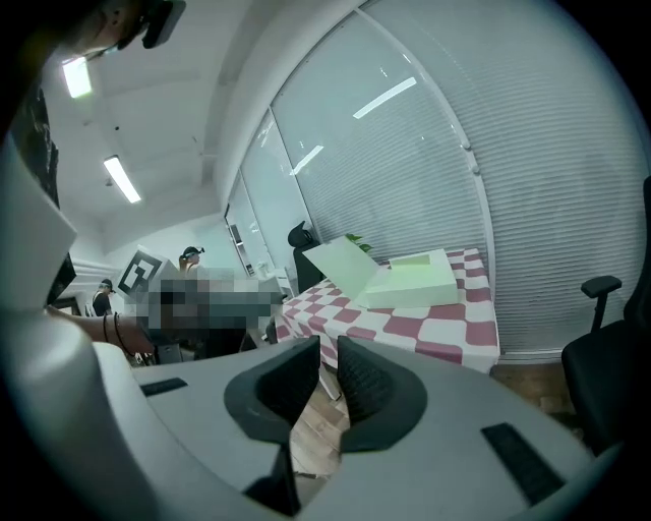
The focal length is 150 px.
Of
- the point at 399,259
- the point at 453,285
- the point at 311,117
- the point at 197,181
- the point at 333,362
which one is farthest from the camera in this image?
the point at 197,181

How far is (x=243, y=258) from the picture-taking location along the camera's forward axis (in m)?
3.430

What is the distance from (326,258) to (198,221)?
392.2cm

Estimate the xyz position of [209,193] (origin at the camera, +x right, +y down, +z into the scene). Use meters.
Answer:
(-2.877, -1.607, 3.051)

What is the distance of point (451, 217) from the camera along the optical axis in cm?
59.5

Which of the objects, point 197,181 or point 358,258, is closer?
point 358,258

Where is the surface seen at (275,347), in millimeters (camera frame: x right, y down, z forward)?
(-31, 52, 82)

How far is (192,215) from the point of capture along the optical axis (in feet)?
9.368

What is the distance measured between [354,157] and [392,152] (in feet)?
0.754

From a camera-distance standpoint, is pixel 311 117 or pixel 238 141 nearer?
pixel 311 117

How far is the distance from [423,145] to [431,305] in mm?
709

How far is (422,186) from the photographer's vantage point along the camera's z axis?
0.634 metres

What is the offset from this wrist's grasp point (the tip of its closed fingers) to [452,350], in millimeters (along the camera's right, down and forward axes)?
(225, 106, 94)

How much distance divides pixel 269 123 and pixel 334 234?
1.267 meters

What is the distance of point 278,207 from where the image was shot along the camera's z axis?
1.483 metres

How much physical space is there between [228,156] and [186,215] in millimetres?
1988

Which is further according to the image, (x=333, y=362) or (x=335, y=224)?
(x=335, y=224)

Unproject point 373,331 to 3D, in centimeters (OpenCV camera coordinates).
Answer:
(11.4, 17.4, 34.5)

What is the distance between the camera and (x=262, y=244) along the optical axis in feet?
6.775

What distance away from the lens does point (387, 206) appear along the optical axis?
2.617ft

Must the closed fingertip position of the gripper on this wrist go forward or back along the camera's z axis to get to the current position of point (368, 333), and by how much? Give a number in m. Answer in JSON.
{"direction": "forward", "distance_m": 0.237}

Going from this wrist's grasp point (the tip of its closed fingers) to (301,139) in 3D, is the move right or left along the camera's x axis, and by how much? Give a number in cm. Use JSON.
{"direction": "left", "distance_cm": 18.4}

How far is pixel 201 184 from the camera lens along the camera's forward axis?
115.82 inches

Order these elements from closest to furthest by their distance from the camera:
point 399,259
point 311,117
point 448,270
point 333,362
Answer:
point 448,270
point 333,362
point 399,259
point 311,117

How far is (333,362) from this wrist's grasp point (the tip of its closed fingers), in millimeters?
513

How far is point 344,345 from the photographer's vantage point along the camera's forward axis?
0.096m

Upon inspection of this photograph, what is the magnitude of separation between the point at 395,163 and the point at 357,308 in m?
0.727
